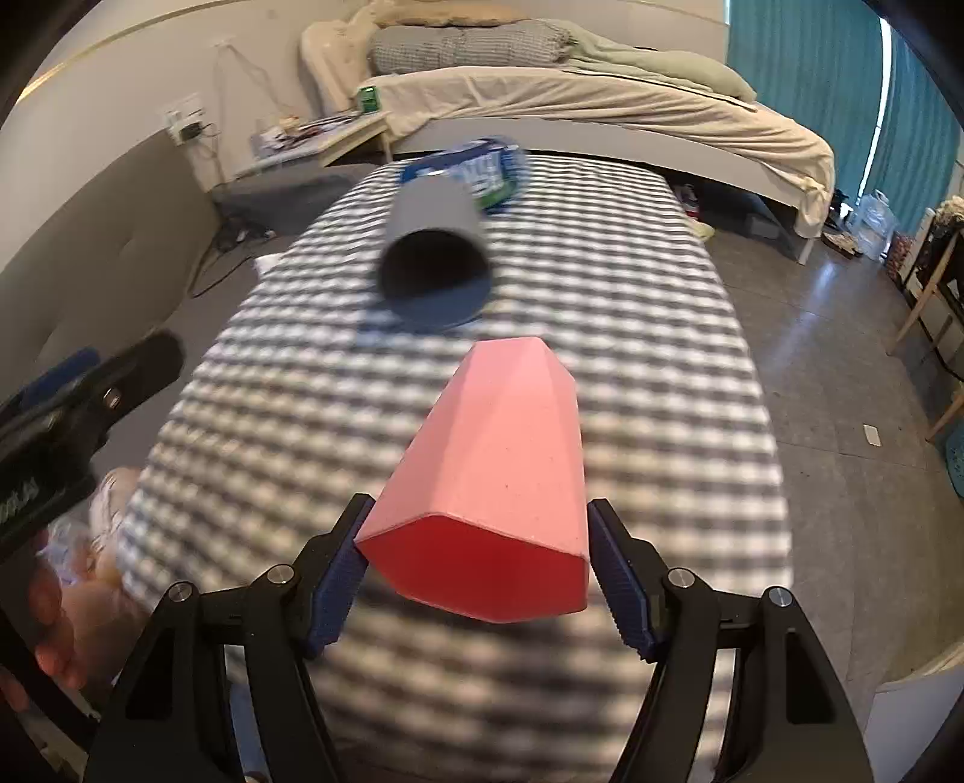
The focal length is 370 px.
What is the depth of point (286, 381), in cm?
21.1
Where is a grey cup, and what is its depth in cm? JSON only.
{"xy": [436, 253], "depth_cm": 24.7}
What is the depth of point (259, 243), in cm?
77.3
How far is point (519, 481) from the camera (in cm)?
8.8
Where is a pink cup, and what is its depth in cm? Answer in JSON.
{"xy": [499, 475], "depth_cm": 8.8}
